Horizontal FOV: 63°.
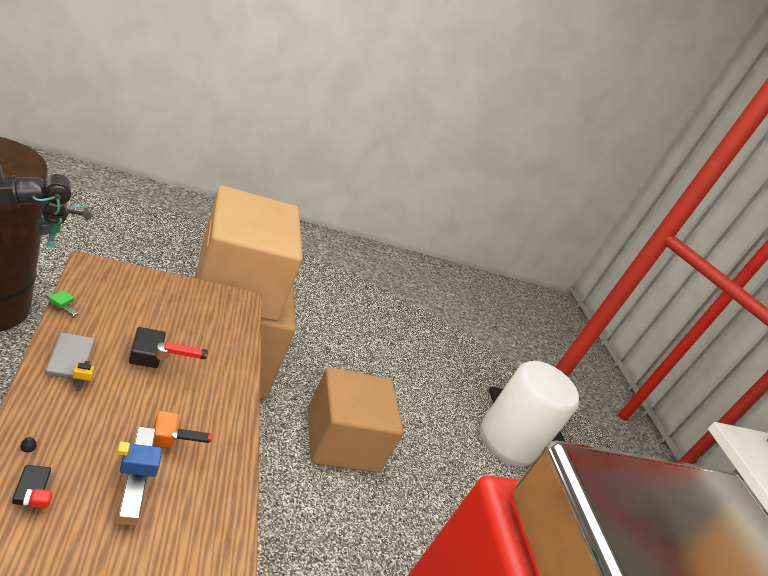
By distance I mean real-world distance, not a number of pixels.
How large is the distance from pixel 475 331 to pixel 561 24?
2.070 meters

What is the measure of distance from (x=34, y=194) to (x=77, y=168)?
8.388ft

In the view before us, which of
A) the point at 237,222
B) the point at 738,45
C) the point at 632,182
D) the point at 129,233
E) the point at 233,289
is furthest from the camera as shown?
the point at 632,182

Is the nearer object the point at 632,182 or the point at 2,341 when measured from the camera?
the point at 2,341

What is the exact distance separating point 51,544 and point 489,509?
100.2cm

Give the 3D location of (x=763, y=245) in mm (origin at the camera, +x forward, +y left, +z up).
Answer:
(3439, -2091, 234)

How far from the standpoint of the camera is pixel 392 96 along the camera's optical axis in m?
4.117

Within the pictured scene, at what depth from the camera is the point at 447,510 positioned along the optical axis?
292.8 centimetres

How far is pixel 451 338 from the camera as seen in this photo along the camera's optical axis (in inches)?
161.67

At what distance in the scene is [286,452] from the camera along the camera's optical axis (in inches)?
111.40

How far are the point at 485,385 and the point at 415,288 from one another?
3.071 ft

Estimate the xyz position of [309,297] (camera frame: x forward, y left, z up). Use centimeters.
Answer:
(385.0, 46.0, -5.9)

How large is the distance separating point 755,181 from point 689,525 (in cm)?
335.8

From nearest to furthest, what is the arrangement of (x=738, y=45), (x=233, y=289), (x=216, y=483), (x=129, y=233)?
(x=216, y=483) < (x=233, y=289) < (x=129, y=233) < (x=738, y=45)

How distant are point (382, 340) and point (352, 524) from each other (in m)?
1.330

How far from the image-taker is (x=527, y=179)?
4.644 meters

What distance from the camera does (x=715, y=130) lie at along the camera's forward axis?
4.313m

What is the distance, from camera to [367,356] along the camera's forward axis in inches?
142.18

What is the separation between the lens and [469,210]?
186.36 inches

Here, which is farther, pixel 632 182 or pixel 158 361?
pixel 632 182

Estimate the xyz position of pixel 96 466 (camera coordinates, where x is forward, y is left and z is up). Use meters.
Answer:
(1.622, 0.747, -0.464)

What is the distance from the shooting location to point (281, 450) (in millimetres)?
2828
